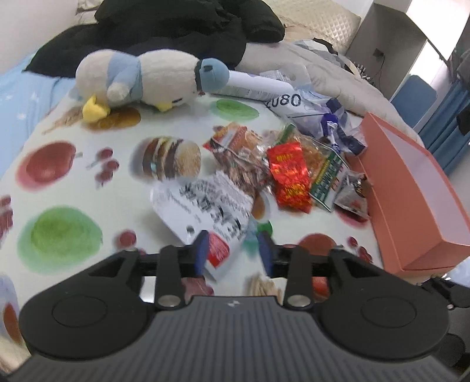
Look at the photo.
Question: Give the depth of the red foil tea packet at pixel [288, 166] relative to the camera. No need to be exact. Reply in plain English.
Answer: 0.33 m from the camera.

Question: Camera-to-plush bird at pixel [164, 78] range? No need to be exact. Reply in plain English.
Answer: Around 0.30 m.

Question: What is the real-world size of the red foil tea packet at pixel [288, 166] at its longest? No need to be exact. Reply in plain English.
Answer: I'd say 0.10 m.

